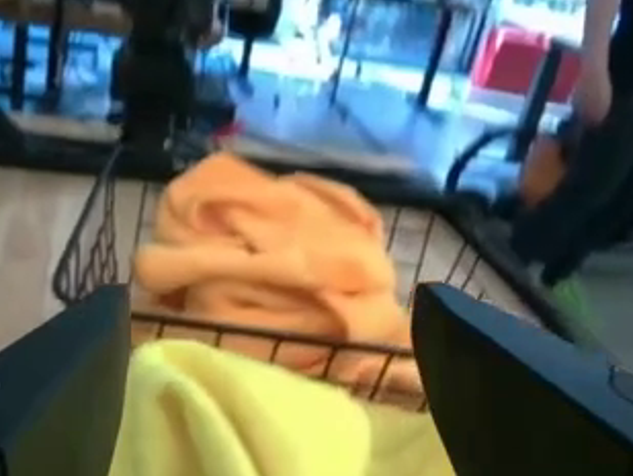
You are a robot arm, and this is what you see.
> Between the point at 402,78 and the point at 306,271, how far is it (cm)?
441.7 cm
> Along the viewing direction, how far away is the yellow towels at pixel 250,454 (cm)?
22.1 cm
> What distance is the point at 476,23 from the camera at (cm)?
449.9 cm
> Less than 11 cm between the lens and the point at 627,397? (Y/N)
Y
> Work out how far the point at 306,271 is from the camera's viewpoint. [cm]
37.2 cm
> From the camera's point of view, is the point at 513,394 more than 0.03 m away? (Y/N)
Y
